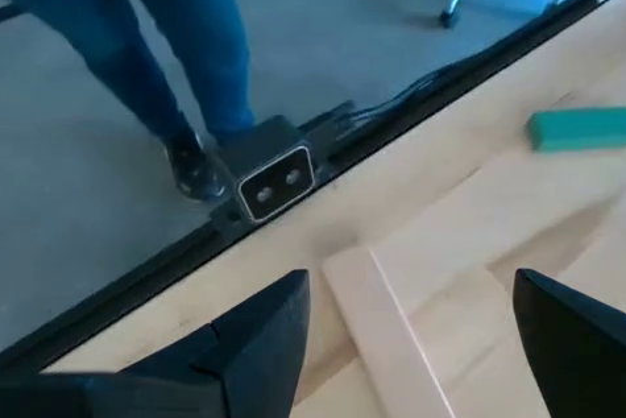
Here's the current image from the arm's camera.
1. what in-plane offset gets the end effector aligned with the green bar @ <584, 128> in the wrist cam view
Aiming the tool tip at the green bar @ <584, 128> without moving forward requires 0.129 meters to the right and 0.008 meters up.
2. In the robot's wrist image, does the tool tip move up or down to aim at the plain light-wood bar @ <394, 344>?
In the camera picture, the vertical way to aim at the plain light-wood bar @ <394, 344> is down.
3. how far forward along the gripper's pointing direction is the plain light-wood bar @ <394, 344> relative to the finger tips
The fingertips would come level with the plain light-wood bar @ <394, 344> after a forward move of 0.089 meters.
